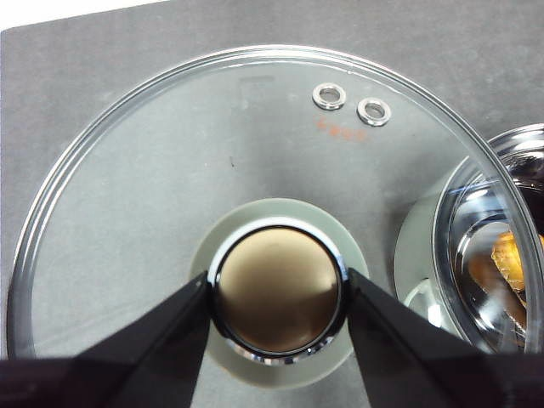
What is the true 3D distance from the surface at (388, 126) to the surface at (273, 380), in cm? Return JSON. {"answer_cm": 43.9}
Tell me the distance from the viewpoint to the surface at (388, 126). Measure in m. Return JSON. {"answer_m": 0.504}
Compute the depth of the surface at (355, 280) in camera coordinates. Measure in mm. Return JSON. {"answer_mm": 118}
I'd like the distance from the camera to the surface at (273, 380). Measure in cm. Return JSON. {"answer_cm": 11.9}
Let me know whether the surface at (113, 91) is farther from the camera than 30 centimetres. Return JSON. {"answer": true}
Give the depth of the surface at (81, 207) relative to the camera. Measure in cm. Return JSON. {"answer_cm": 48.8}
